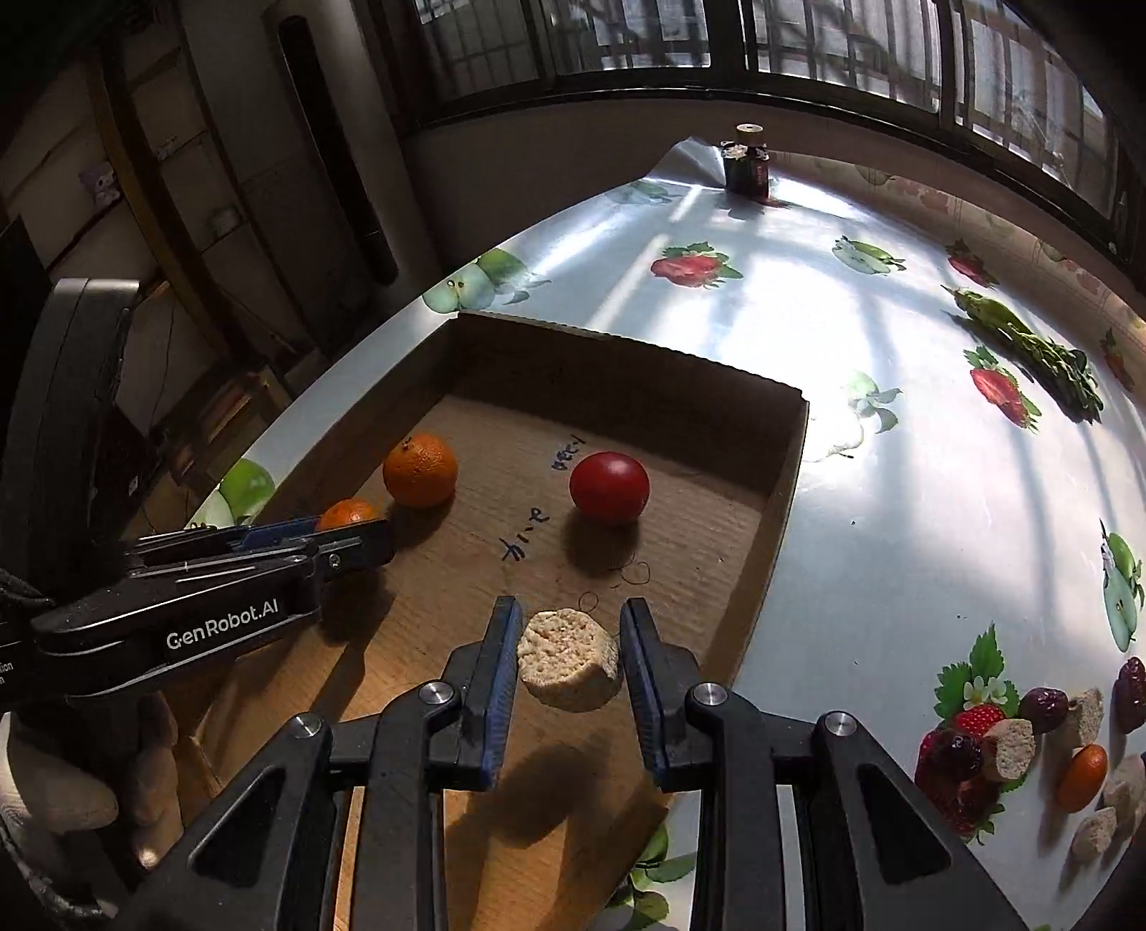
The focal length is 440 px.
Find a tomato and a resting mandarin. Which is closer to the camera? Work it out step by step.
Tomato: pixel (609, 486), depth ≈ 16.7 cm
Resting mandarin: pixel (421, 470), depth ≈ 18.7 cm
Comparison: 16.7 < 18.7
Closer: tomato
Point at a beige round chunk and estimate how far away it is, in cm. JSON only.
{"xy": [570, 669], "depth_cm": 9.7}
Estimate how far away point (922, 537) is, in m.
0.15
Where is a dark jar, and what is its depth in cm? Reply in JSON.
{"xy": [743, 167], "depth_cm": 38.5}
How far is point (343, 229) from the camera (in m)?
1.43
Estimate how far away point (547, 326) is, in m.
0.22
